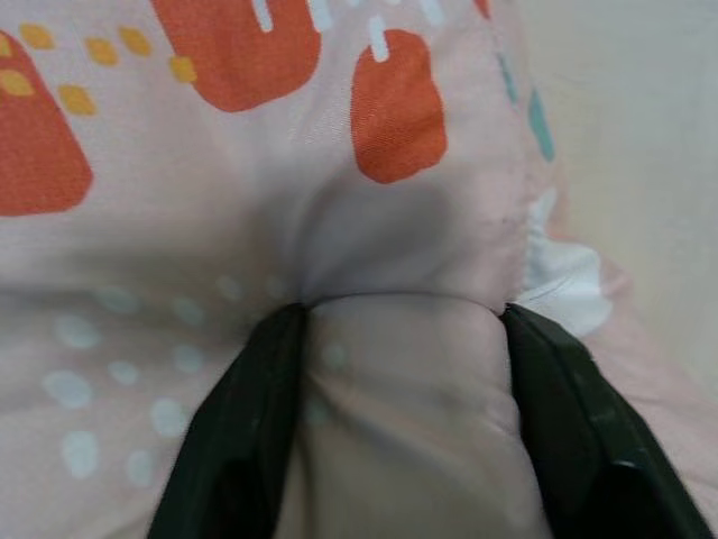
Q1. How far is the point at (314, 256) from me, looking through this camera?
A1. 9.6 cm

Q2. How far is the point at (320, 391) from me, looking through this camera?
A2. 9.3 cm

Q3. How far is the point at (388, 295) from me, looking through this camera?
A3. 9.5 cm

